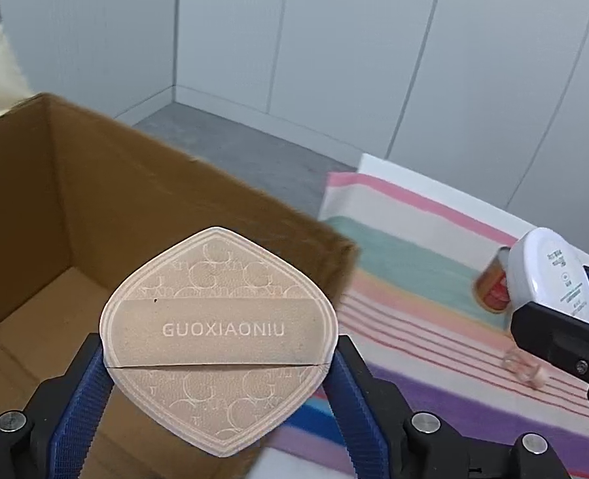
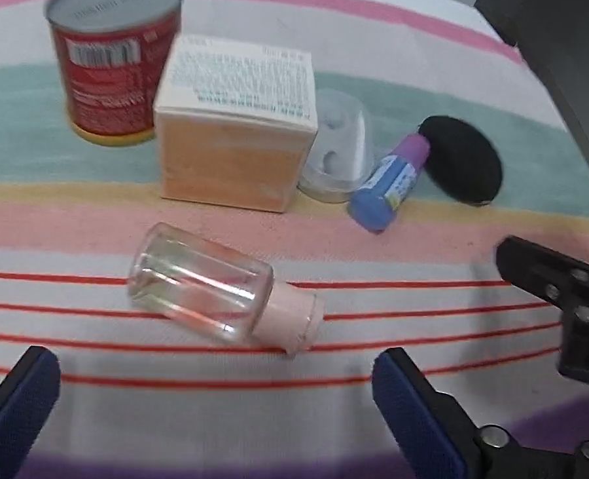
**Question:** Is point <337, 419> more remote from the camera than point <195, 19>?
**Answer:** No

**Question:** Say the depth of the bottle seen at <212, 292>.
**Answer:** 12.0 cm

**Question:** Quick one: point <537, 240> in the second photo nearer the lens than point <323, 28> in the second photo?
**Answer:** Yes

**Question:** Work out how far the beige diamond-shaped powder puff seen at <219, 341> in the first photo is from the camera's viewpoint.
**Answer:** 11.0 cm

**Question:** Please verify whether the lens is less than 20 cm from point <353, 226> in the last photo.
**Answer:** Yes

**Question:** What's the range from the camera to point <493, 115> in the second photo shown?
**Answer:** 24.9 cm

